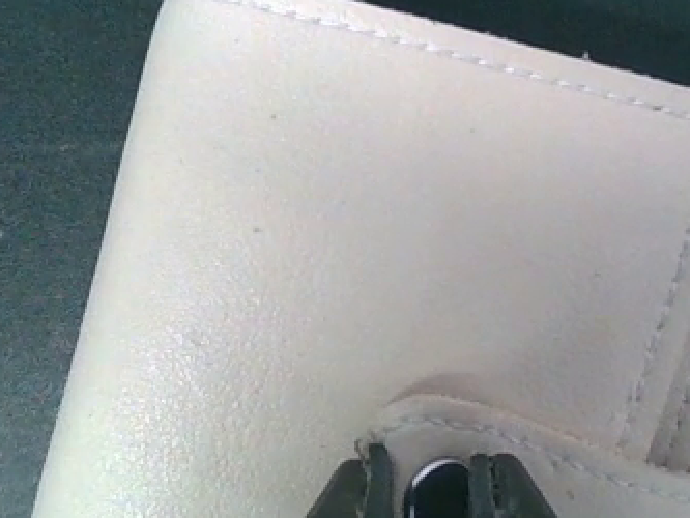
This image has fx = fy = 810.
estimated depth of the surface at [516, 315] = 93 millimetres
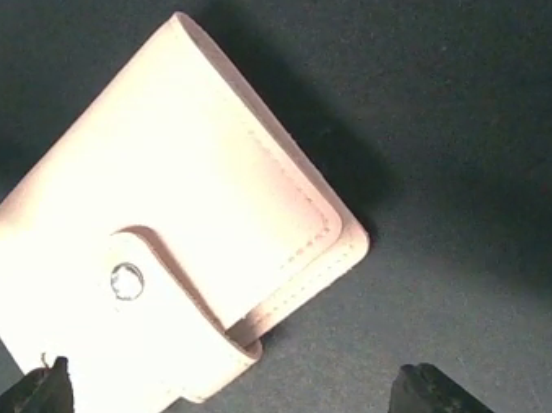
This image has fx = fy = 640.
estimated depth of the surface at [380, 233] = 161 millimetres
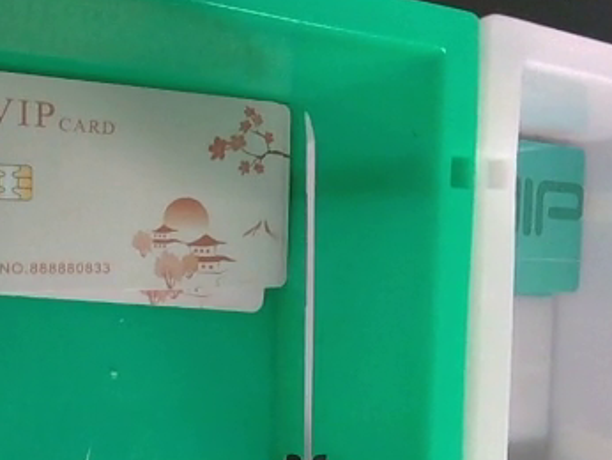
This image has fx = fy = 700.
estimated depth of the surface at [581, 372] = 260 millimetres
